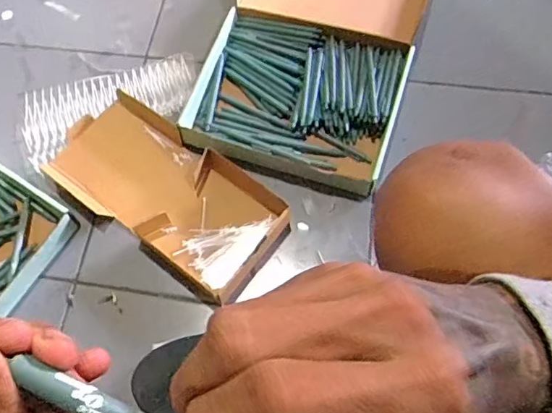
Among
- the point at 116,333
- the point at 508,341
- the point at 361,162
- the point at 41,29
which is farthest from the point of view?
the point at 41,29

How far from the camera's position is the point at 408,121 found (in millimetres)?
942

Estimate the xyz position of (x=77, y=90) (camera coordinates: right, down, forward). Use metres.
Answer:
(-0.335, -0.196, 0.867)

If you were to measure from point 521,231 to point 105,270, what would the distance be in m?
0.600

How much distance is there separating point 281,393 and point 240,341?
1.9cm

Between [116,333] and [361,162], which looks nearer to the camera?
[116,333]

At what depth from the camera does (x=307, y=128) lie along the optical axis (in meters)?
0.807

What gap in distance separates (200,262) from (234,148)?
17.6 cm

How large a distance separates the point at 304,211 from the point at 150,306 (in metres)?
0.253

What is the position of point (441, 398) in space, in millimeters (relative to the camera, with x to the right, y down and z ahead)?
(45, 52, 154)

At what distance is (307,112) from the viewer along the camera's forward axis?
0.813 m

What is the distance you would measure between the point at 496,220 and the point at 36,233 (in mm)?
664

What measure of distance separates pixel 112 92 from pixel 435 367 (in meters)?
0.812

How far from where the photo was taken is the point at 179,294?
2.387ft

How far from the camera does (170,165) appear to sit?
2.620 ft

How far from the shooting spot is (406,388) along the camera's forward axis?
0.151 m

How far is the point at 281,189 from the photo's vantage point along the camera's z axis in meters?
0.778

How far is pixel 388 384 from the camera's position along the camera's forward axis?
150 mm

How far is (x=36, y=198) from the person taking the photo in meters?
0.776

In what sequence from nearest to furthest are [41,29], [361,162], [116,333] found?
[116,333], [361,162], [41,29]

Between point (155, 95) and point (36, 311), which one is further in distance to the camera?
point (155, 95)

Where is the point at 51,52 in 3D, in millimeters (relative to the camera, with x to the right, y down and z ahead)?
(-390, -268, 890)

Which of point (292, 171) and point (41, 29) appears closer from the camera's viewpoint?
point (292, 171)
